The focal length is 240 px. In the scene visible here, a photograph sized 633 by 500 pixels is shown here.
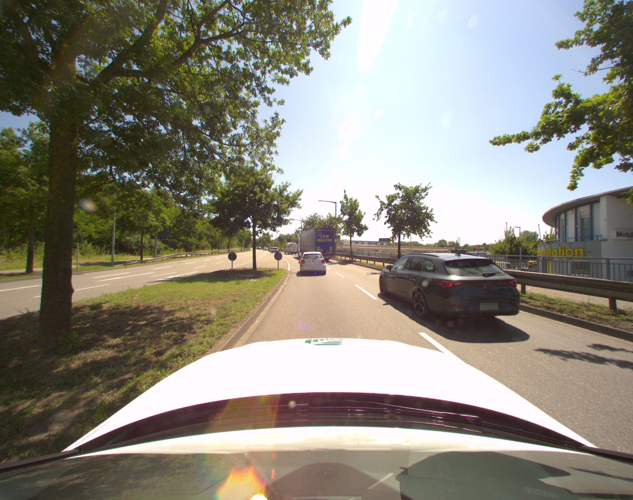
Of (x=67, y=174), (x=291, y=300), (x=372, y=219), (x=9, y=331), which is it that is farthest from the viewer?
(x=372, y=219)

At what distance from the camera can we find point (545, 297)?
6.18 metres

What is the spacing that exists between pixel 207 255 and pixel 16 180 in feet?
104

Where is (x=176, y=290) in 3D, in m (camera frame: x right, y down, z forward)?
(-5.30, 1.51, 8.71)

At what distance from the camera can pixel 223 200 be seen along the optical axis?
573 inches

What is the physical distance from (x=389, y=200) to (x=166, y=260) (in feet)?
94.0

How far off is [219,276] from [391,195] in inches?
499

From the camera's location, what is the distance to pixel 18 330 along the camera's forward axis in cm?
420

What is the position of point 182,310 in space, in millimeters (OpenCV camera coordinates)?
(-3330, 1460, 5686)

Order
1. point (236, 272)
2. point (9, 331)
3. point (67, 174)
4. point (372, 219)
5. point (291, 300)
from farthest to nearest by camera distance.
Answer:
point (372, 219) → point (236, 272) → point (291, 300) → point (9, 331) → point (67, 174)

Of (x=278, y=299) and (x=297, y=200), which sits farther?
(x=297, y=200)

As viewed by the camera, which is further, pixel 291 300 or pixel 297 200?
pixel 297 200

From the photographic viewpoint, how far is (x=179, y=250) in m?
47.3

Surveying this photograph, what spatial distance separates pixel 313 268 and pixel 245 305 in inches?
337

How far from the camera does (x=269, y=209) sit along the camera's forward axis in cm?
1456

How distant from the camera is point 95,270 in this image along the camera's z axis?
18330 mm

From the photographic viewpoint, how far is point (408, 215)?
53.0ft

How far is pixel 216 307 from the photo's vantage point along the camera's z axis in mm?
6031

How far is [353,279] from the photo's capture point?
12.3 meters

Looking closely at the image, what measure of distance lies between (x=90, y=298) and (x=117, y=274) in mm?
10814

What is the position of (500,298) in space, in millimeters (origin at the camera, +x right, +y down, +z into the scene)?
(3167, 867, 4172)

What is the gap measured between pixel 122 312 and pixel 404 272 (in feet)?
22.4

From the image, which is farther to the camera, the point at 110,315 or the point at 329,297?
the point at 329,297
